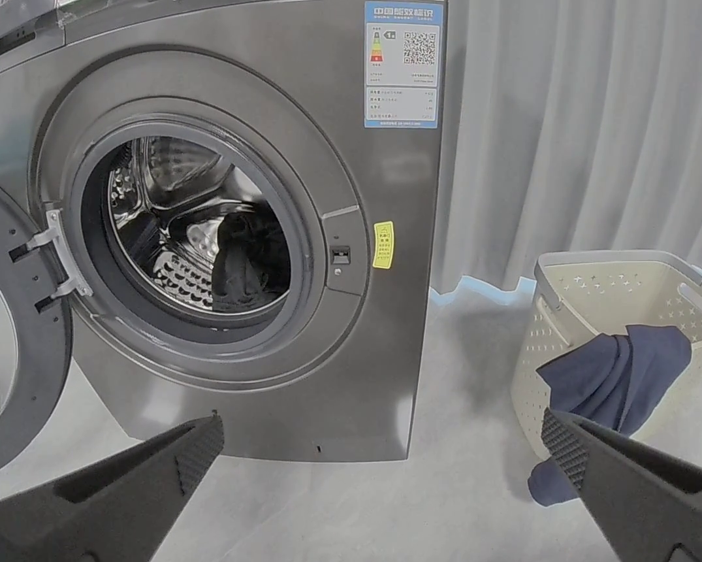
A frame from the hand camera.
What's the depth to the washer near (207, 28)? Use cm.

The washer near (207, 28) sits about 23.7 cm away.

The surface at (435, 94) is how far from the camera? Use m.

Maybe 0.264 m.

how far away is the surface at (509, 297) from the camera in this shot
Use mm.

Its depth is about 1048 mm.

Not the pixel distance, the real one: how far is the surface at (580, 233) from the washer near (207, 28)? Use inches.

I'd say 42.0 in.

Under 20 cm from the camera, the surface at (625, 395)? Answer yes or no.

No

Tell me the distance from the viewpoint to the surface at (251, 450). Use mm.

Depth: 601 mm.

